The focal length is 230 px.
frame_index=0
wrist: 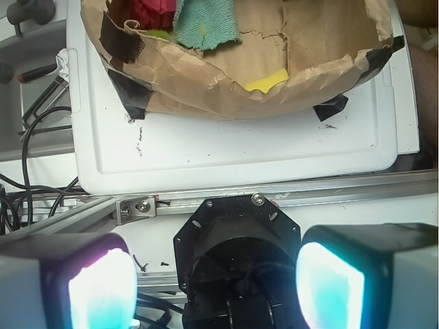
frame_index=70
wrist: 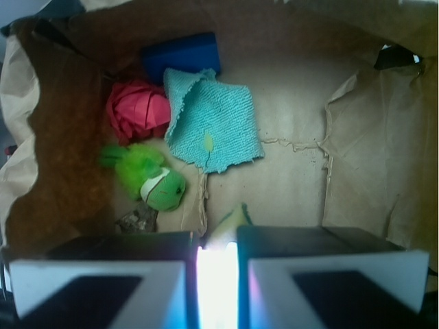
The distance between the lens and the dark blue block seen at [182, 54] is 166 mm.
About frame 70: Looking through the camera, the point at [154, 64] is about 172 mm away.
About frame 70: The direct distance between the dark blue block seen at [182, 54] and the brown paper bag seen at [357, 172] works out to 169 mm.
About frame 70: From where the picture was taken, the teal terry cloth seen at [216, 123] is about 184 mm away.
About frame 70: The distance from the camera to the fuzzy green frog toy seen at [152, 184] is 170 mm.
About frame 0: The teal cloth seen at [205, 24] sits 258 mm from the camera.
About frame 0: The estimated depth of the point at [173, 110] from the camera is 233 mm.
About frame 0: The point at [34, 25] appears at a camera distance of 335 mm.
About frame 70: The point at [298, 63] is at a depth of 190 mm.
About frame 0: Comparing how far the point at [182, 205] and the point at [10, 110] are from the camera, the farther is the point at [10, 110].
